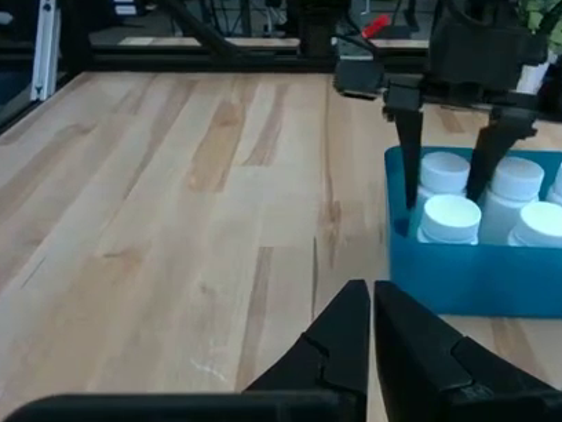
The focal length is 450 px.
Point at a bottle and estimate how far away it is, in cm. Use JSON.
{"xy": [547, 228], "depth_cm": 27.5}
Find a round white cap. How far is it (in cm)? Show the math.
Pixel: (452, 214)
Endpoints: (423, 218), (480, 218)
Span in the image = 480 − 423 = 57 px
Real span ≈ 3.6 cm
Distance = focal length × real span / span in the image = 450 × 3.6 / 57 = 28.4 cm
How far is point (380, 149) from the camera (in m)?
0.503
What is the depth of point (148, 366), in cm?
27.8
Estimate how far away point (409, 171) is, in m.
0.330
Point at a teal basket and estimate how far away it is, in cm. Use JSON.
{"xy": [482, 280], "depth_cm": 28.5}
